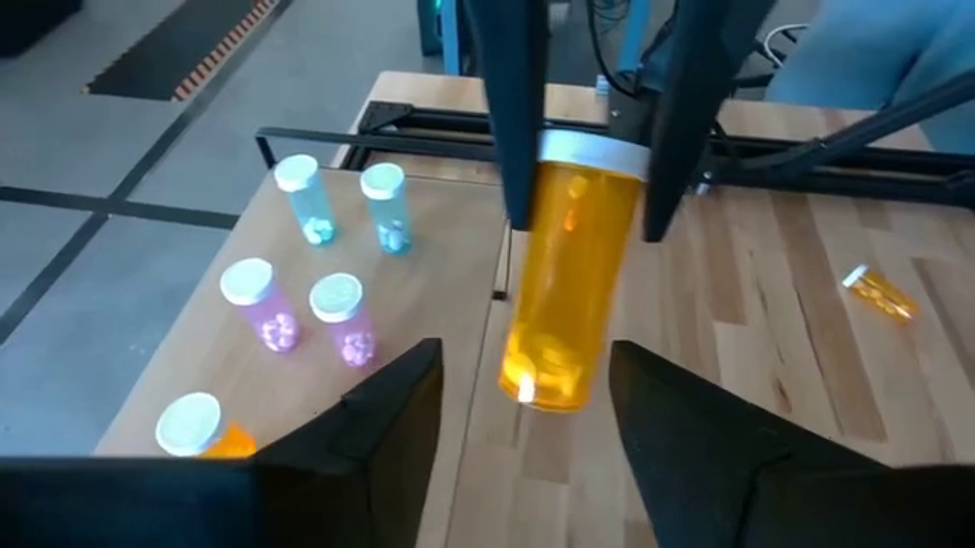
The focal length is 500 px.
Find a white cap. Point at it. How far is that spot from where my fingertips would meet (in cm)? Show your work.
Where the fingertips would meet: pixel (536, 364), depth ≈ 11.0 cm
White cap: pixel (191, 425), depth ≈ 20.9 cm
Forward = object depth − fingertip depth = 20.9 − 11.0 = 9.9 cm
Right of the fingertips ≈ -13.8 cm
Down from the fingertips ≈ 4.4 cm
Straight-line distance = √(forward² + right² + down²) = √(9.9² + (-13.8)² + 4.4²) = 17.5 cm
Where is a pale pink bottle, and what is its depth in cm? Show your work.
Position in the image: (249, 288)
Edge pixels: (244, 316), (283, 296)
Span in the image = √((283 − 244)² + (316 − 296)²) = 44 px
Real span ≈ 2.2 cm
Depth = focal length × real span / span in the image = 500 × 2.2 / 44 = 25.0 cm
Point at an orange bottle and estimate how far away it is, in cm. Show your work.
Position in the image: (590, 165)
Edge pixels: (547, 410), (597, 136)
Span in the image = √((597 − 547)² + (410 − 136)²) = 279 px
Real span ≈ 6.6 cm
Depth = focal length × real span / span in the image = 500 × 6.6 / 279 = 11.8 cm
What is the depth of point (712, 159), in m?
0.583
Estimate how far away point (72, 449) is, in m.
1.222
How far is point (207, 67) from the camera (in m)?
2.269
